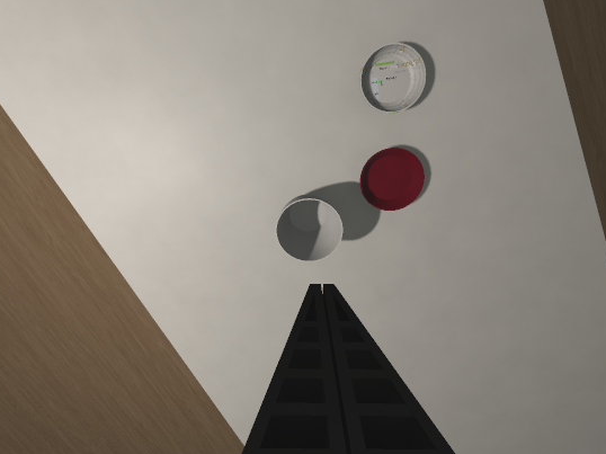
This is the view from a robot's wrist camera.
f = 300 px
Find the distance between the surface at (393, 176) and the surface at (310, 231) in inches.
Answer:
6 inches.
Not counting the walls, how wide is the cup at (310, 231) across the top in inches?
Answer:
3 inches.
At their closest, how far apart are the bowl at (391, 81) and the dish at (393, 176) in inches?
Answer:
2 inches.
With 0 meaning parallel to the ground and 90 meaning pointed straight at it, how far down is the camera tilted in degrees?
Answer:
71 deg.
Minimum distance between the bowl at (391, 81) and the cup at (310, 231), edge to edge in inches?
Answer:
5 inches.
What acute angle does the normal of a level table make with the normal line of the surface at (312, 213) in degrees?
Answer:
0 deg.
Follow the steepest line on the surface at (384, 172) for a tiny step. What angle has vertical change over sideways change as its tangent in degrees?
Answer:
0 deg.
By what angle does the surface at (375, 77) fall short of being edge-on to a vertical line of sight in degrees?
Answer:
90 deg.
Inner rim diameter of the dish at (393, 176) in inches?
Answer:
3 inches.
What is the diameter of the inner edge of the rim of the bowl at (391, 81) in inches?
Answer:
3 inches.
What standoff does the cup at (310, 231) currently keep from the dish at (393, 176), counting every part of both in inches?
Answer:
2 inches.
